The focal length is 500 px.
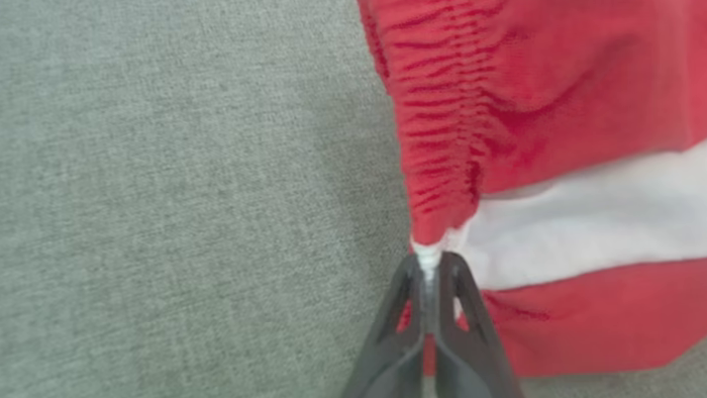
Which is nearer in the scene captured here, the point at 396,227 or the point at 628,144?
the point at 628,144

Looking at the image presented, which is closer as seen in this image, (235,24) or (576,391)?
(576,391)

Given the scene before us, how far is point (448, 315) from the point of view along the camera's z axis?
0.086 metres

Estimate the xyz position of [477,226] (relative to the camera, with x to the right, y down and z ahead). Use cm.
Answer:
(3.1, 0.7, 11.9)

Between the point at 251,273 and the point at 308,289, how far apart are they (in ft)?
0.052

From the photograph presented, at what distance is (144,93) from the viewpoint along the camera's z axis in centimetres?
17.2

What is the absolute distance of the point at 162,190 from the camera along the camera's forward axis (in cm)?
15.0

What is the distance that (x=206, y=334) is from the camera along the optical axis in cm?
12.6

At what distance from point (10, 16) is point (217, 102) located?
8.5 cm

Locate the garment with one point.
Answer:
[686,102]

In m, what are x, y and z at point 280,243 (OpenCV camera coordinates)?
(-0.020, 0.013, 0.142)

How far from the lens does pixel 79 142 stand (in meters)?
0.158

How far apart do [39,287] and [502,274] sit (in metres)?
0.116

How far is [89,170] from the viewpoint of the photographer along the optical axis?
0.152m

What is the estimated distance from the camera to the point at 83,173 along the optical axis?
152mm

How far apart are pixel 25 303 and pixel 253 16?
4.94 inches

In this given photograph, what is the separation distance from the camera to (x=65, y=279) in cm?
13.3

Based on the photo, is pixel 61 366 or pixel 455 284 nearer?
pixel 455 284
